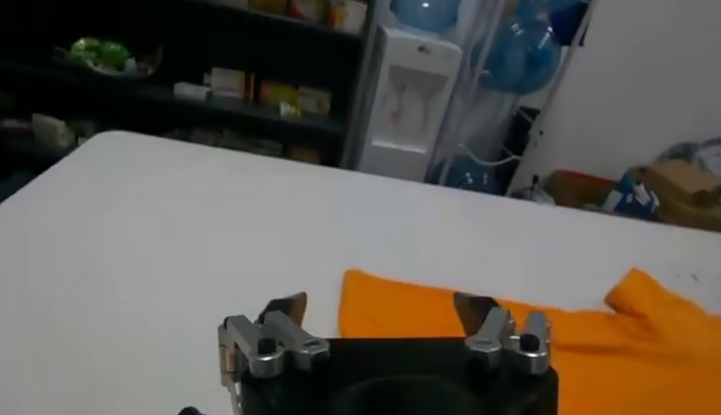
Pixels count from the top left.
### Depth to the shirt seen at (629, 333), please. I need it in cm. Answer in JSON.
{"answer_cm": 42.4}

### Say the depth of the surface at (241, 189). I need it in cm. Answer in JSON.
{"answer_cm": 50.9}

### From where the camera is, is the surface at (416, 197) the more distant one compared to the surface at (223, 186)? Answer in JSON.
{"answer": true}

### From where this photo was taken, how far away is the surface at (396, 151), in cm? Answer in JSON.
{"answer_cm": 166.8}

